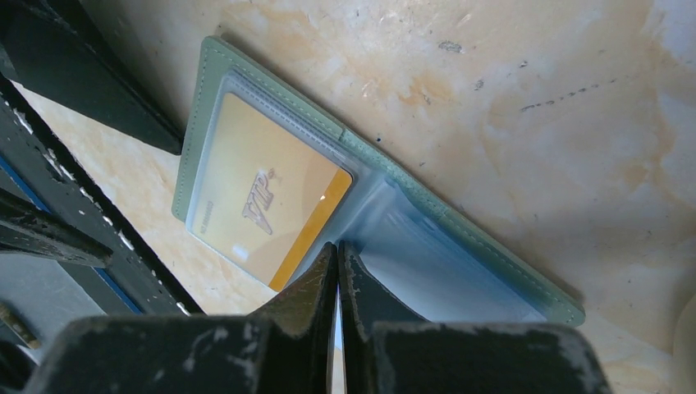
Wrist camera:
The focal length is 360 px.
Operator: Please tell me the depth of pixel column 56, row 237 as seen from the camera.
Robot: 11.6 cm.
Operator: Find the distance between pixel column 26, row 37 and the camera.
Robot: 12.4 cm.
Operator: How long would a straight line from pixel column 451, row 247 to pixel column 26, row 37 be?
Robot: 16.7 cm.
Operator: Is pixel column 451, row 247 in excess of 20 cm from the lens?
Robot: Nope.
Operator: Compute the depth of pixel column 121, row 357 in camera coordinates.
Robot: 3.1 cm.
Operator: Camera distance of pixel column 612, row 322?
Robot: 11.8 cm.
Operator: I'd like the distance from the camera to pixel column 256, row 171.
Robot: 13.9 cm.
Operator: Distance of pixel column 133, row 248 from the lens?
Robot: 24.1 cm.
